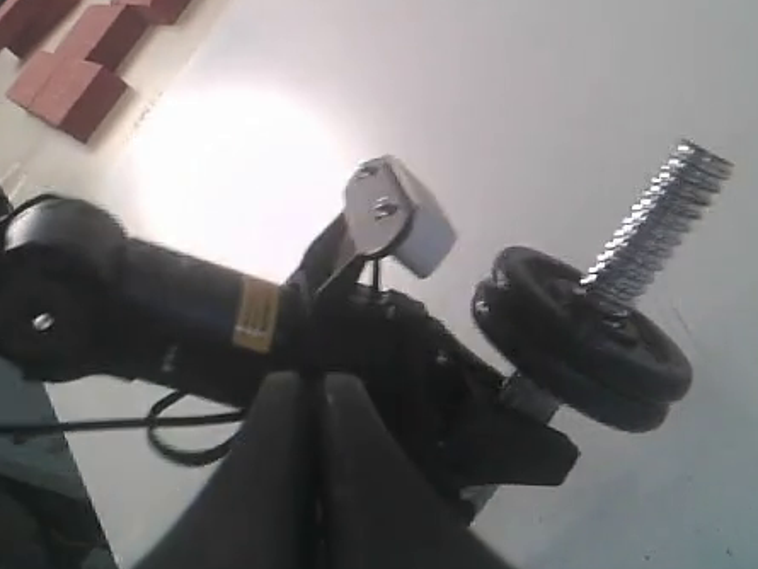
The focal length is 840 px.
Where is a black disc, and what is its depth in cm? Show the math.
Position in the image: (614, 365)
Opposite edges: (548, 388), (602, 310)
Size in the image = sqrt((602 - 548)**2 + (388 - 310)**2) = 95 px
Real size ~ 3.3 cm
Distance = focal length * real size / size in the image = 840 * 3.3 / 95 = 29.2 cm
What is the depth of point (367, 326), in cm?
33.1
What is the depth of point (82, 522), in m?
2.163
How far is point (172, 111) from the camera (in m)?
1.100
